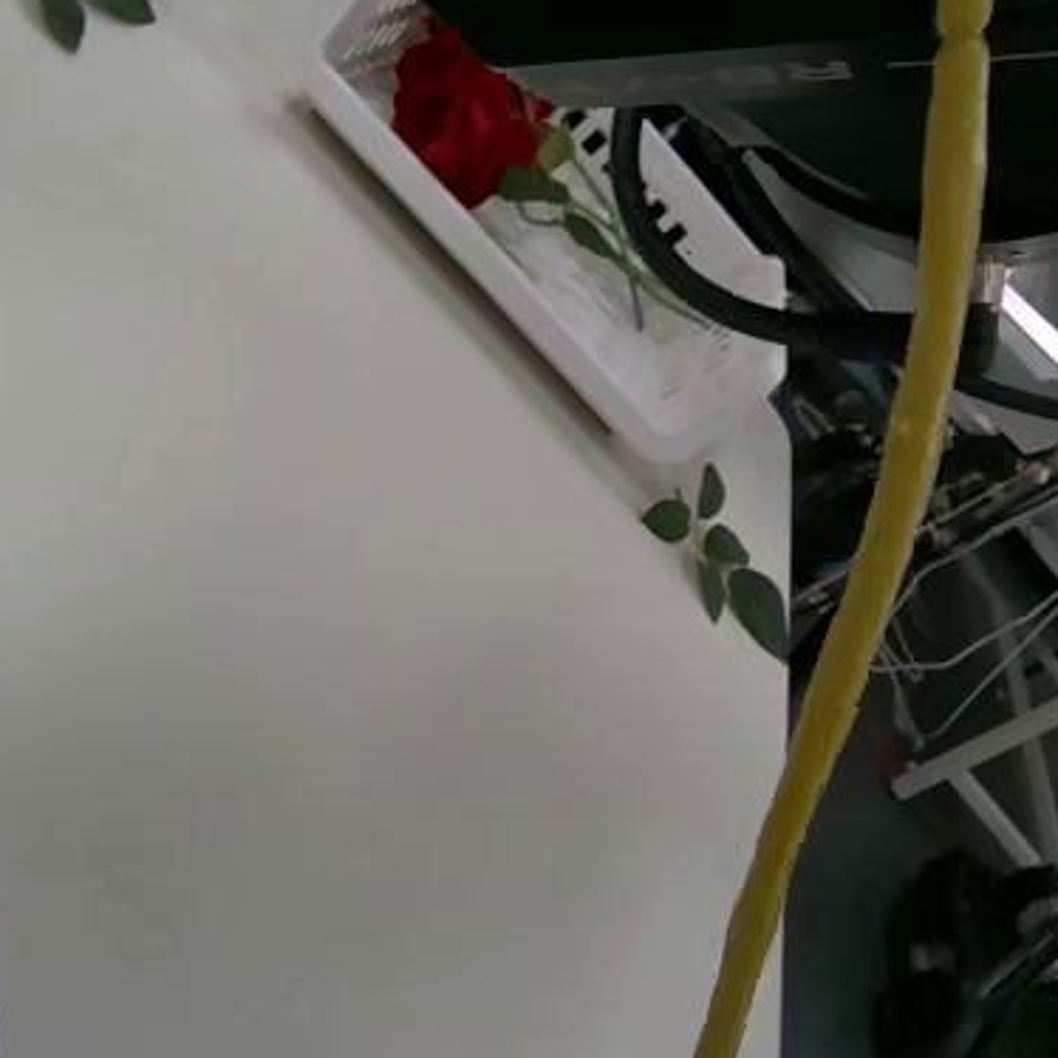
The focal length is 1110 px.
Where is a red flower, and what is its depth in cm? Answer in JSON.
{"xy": [465, 125], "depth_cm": 76.5}
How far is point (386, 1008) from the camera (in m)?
0.356
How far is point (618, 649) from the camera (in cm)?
59.9
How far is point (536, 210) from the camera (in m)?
0.874
